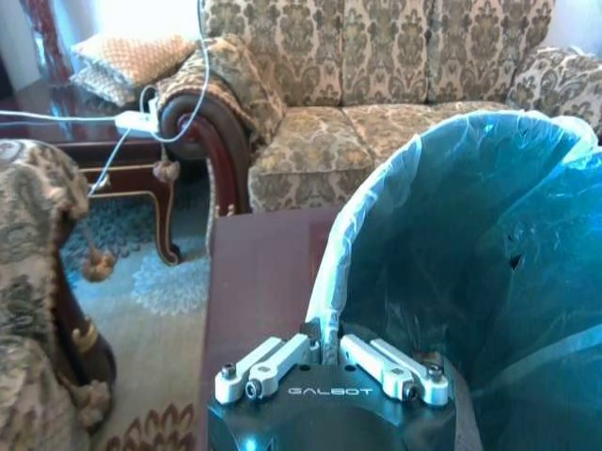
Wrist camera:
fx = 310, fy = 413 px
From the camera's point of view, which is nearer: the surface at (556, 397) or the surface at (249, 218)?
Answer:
the surface at (556, 397)
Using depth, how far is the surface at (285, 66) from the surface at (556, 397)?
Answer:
roughly 158 cm
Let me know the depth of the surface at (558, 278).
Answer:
roughly 27 cm
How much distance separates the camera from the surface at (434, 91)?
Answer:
roughly 178 cm
